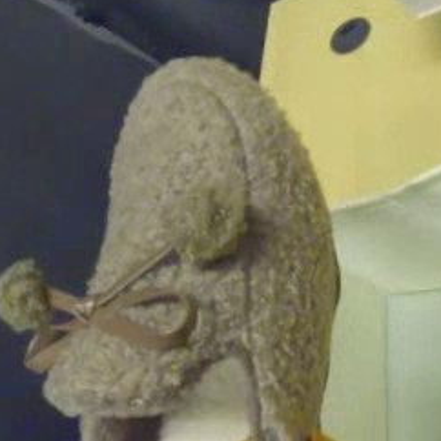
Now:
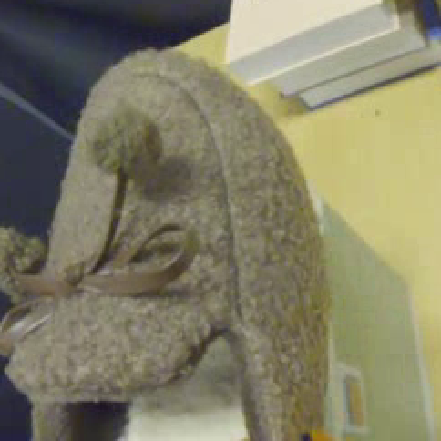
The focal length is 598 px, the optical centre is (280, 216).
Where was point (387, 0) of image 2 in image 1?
out of view
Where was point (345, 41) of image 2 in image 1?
out of view
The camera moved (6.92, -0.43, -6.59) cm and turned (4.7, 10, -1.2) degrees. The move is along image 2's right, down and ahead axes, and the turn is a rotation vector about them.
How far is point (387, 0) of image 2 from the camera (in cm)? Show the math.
Match in image 1: out of view, so can't triangulate
Depth by eye ≈ 49.5 cm
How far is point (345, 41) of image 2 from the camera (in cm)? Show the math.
Match in image 1: out of view, so can't triangulate
Depth by eye ≈ 52.5 cm
